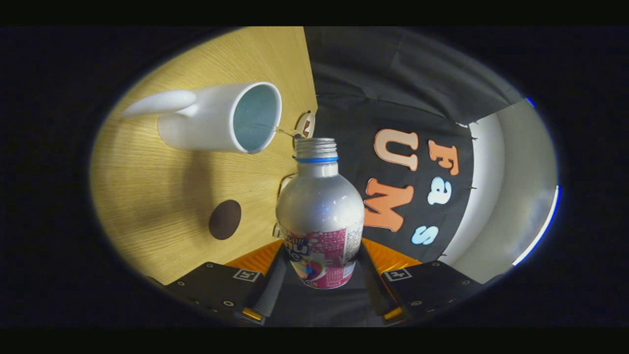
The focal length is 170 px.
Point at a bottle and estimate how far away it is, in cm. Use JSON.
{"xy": [320, 216], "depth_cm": 9.1}
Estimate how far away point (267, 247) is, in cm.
11.7
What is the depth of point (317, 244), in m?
0.094
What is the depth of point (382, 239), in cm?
81.8
